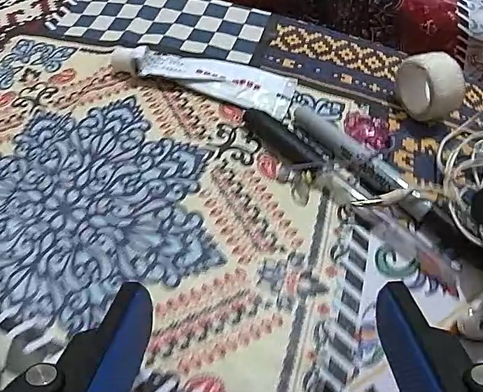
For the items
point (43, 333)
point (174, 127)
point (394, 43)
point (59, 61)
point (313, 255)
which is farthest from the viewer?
point (394, 43)

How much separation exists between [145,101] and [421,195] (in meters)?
0.149

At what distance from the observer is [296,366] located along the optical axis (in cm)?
15.3

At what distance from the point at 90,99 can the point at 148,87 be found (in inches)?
1.29

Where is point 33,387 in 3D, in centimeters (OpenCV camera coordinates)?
(-4.2, 3.9, 7.4)

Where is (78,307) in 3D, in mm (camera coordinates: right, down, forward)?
(-65, 44, 159)

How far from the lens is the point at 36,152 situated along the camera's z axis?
7.92 inches

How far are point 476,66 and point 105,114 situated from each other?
0.294 metres

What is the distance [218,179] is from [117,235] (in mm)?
54

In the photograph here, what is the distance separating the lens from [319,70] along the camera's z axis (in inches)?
9.82

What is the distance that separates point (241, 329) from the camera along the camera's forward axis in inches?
6.29

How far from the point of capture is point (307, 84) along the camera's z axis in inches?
9.46

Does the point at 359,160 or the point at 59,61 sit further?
the point at 59,61

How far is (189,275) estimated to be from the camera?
0.561 ft

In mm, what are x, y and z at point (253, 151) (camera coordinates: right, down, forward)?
(6, -22, 210)

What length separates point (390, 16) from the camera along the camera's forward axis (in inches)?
12.49

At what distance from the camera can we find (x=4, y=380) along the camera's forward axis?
0.449 ft

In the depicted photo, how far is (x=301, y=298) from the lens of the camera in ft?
0.554

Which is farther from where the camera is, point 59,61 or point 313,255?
point 59,61

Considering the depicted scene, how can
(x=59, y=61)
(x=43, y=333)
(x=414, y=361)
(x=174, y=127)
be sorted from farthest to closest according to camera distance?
(x=59, y=61), (x=174, y=127), (x=43, y=333), (x=414, y=361)

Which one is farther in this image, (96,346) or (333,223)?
(333,223)

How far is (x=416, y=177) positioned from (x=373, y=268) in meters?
0.061

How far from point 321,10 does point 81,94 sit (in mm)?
218
